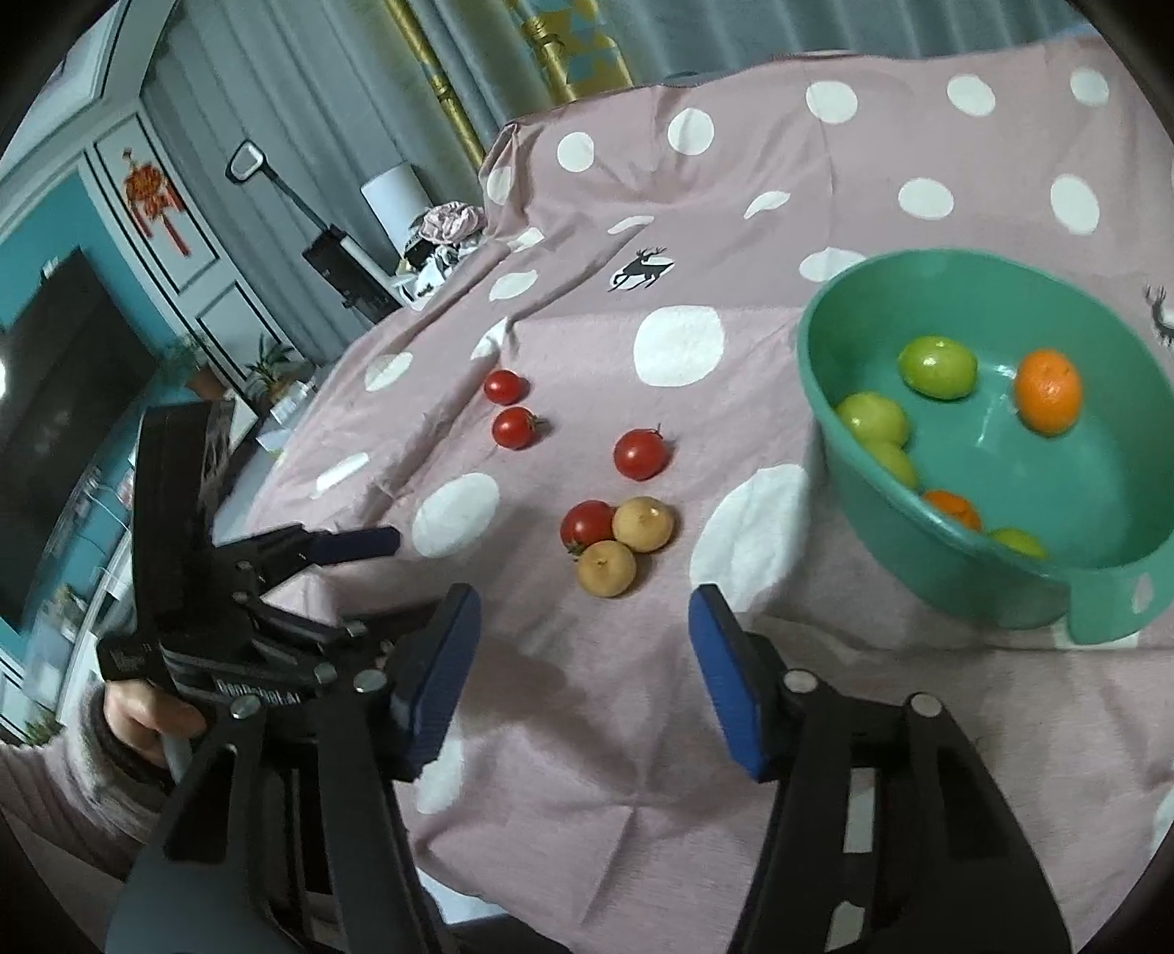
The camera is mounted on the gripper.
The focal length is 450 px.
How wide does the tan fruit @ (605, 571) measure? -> About 2.7 centimetres.
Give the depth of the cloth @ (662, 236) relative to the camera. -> About 48.2 centimetres.
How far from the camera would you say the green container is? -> About 17.3 centimetres.
